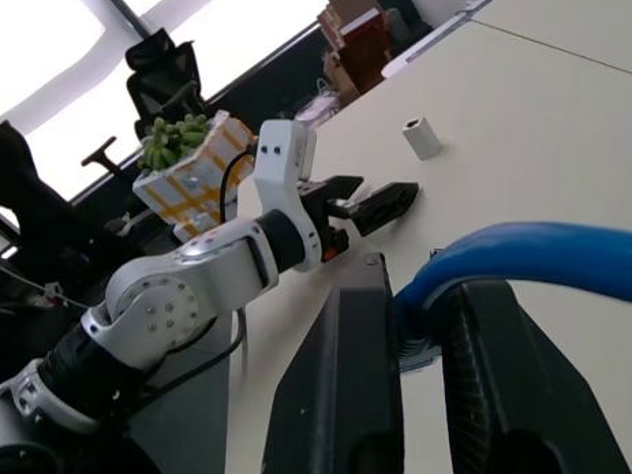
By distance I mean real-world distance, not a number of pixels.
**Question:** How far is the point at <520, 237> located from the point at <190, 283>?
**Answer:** 0.332 m

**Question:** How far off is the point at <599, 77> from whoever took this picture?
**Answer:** 0.437 m

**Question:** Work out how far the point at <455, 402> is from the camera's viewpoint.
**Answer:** 0.073 m

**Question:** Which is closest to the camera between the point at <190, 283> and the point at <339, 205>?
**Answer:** the point at <190, 283>

